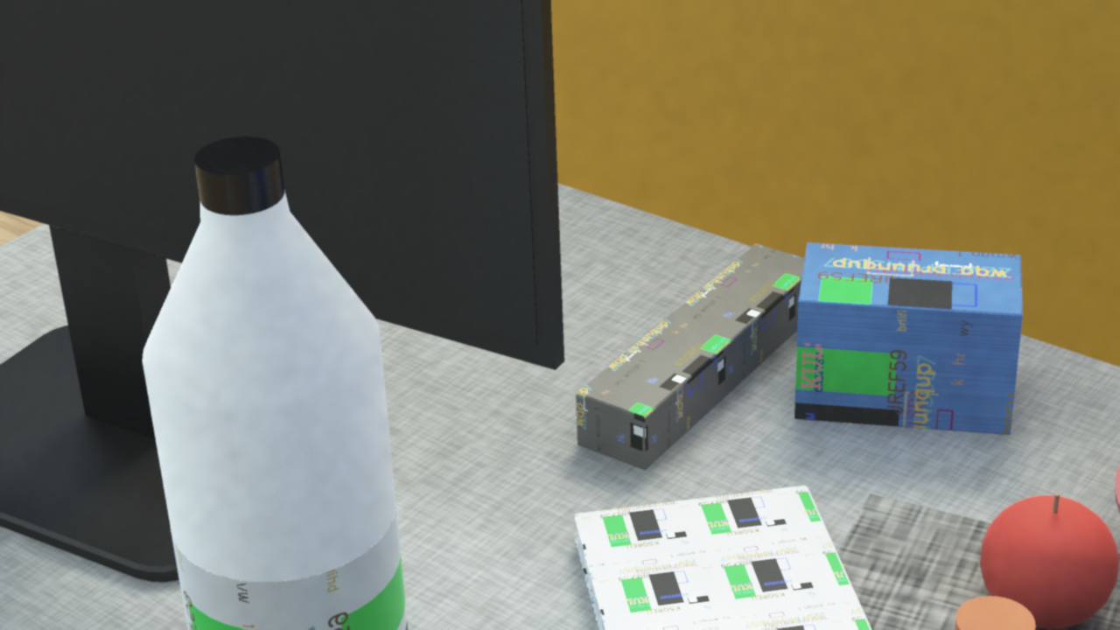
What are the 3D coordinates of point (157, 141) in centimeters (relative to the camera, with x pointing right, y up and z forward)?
(-19.3, 8.3, 95.2)

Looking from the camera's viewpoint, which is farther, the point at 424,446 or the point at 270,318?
the point at 424,446

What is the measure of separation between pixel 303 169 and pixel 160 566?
0.724ft

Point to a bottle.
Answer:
[271,418]

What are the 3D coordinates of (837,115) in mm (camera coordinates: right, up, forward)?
(209, 150, 1499)

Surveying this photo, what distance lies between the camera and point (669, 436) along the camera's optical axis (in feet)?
3.51

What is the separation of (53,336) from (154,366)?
48.0 centimetres

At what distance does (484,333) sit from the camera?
0.90m

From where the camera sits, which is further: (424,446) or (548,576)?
(424,446)

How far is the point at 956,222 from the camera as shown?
4.838ft

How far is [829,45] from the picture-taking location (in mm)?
1476

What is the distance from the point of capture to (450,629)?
3.129ft

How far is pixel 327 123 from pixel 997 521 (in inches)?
14.24

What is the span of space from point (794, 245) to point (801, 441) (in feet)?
1.72

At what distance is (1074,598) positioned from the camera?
90.7cm

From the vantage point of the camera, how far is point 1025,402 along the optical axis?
1.10 meters

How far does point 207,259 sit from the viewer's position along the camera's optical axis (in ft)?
2.31

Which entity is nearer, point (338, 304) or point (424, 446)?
point (338, 304)
